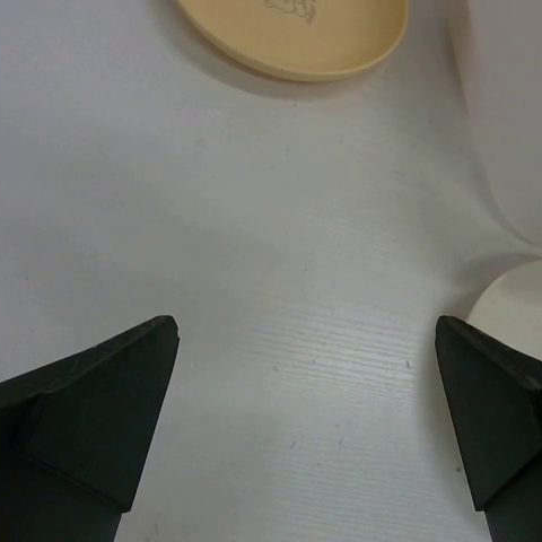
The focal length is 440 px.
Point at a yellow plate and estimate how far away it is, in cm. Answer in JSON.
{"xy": [299, 40], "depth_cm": 35.3}
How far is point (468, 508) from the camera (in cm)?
27.4
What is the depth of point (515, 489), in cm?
9.0
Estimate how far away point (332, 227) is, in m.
0.308
